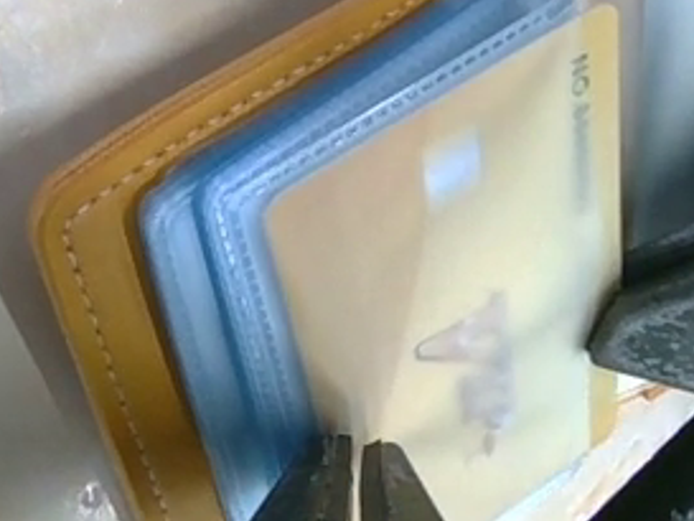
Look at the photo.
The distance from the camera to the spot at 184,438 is 0.13 meters.
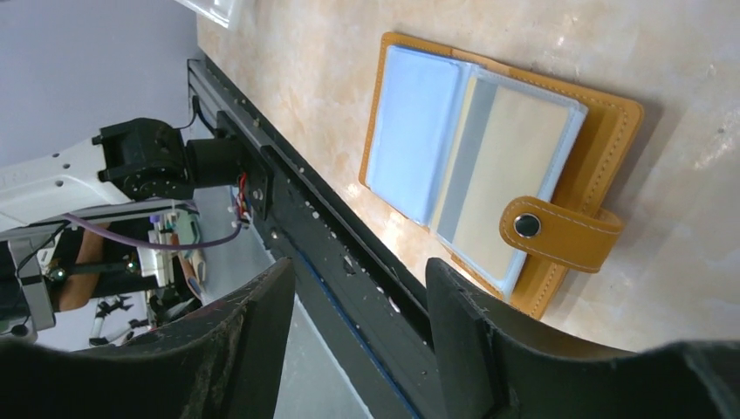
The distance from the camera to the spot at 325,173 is 0.34 meters.
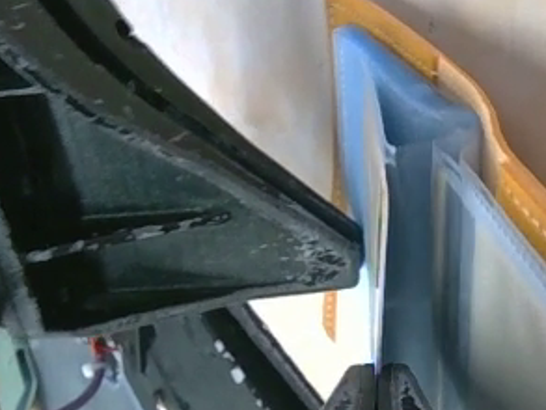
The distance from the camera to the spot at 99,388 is 0.58 meters.
